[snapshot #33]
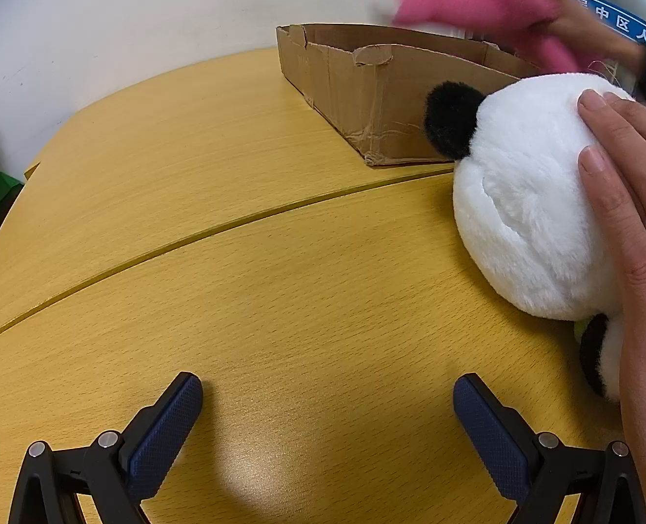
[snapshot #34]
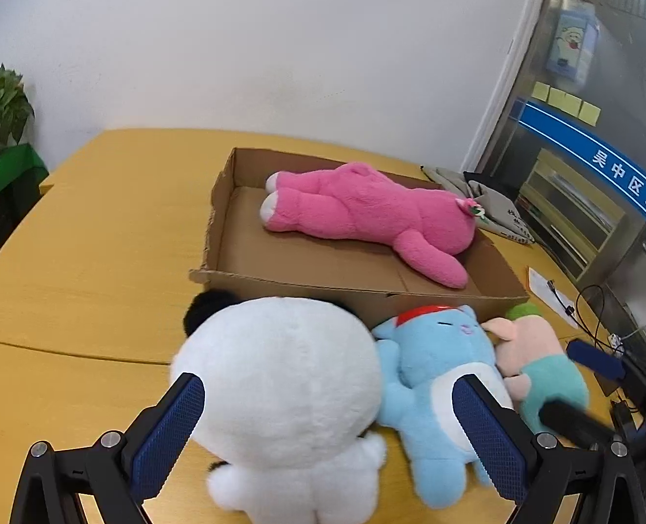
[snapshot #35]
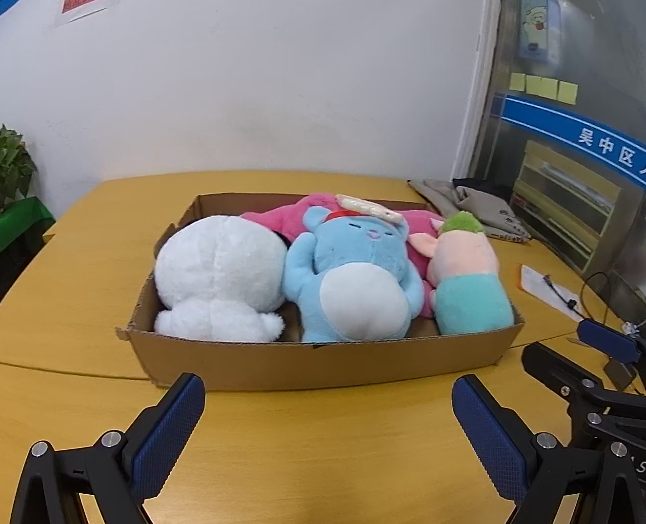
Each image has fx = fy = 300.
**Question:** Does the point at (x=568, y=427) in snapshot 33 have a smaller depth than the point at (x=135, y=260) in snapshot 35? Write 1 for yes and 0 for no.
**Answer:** 1

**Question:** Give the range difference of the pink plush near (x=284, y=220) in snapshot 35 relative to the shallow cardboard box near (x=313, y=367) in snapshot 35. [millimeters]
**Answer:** 200

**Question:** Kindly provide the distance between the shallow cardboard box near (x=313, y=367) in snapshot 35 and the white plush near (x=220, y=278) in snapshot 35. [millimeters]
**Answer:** 125

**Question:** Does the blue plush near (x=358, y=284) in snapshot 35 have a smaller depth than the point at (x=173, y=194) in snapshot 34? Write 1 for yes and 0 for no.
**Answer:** 1

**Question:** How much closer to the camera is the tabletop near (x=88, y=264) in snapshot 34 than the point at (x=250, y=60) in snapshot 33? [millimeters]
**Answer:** 259

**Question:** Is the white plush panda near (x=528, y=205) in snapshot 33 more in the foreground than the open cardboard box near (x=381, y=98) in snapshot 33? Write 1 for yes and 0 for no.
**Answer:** 1

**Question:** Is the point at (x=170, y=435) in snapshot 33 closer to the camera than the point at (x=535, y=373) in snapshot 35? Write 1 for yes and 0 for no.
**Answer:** 1

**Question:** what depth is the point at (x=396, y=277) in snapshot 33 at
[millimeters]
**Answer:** 157

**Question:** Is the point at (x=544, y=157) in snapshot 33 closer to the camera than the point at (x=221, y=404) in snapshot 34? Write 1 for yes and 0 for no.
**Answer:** 1

